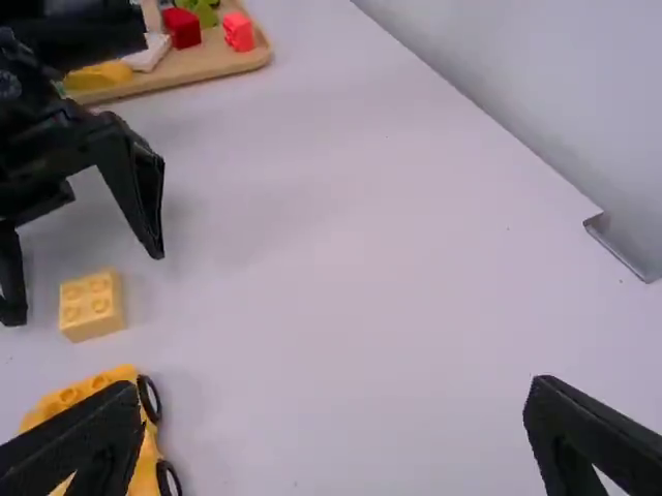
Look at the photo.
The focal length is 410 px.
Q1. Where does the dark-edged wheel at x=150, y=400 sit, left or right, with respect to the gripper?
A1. left

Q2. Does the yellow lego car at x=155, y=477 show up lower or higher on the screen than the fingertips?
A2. lower

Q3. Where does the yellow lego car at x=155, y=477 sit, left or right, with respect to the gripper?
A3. left

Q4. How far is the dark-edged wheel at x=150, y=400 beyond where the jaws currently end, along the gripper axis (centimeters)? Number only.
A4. 9.0

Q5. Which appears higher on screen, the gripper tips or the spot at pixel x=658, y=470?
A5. the gripper tips

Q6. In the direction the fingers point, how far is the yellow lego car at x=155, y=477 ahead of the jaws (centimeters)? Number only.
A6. 5.0

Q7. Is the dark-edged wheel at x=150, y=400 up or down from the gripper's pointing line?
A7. down

